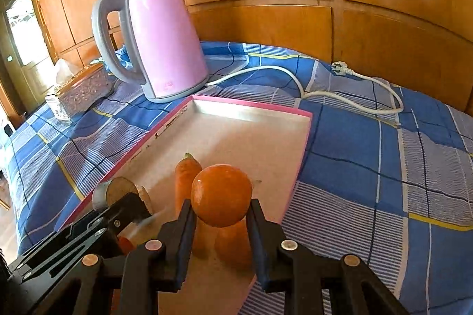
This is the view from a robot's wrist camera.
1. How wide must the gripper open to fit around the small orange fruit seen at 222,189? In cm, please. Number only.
3.0
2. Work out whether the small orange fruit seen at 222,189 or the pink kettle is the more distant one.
pink kettle
